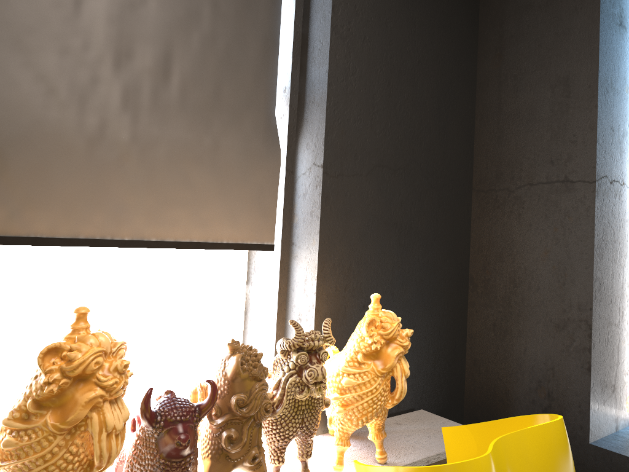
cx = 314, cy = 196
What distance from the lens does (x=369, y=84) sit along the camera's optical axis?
8.50 ft

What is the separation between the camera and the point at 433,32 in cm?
290

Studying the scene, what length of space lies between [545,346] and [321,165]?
1.45m

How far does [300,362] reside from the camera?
5.84 feet

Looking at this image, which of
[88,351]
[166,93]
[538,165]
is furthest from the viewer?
[538,165]

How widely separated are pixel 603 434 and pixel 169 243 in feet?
7.25

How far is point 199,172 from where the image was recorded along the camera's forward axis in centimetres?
226

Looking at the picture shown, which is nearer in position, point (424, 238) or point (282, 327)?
point (282, 327)

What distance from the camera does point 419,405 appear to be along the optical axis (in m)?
2.79

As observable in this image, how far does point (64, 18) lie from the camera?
1.95 metres

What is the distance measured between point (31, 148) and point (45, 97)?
0.19 meters

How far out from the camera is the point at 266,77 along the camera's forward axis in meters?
2.49

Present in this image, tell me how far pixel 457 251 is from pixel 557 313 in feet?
1.94

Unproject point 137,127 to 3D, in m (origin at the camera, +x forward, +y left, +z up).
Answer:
(2.10, 0.68, 0.27)

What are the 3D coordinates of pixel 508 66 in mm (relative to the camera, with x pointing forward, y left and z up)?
(2974, -1064, 711)

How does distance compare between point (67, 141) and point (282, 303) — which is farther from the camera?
point (282, 303)

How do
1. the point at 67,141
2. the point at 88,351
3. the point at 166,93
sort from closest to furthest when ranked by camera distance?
the point at 88,351 → the point at 67,141 → the point at 166,93

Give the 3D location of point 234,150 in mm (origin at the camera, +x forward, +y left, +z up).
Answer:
(2364, 349, 202)

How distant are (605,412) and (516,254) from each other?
84 cm

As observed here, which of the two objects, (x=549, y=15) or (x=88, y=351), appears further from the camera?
(x=549, y=15)

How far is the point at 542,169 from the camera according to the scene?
2779 mm

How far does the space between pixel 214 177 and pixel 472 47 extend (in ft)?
5.70

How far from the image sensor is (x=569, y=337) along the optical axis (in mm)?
2600
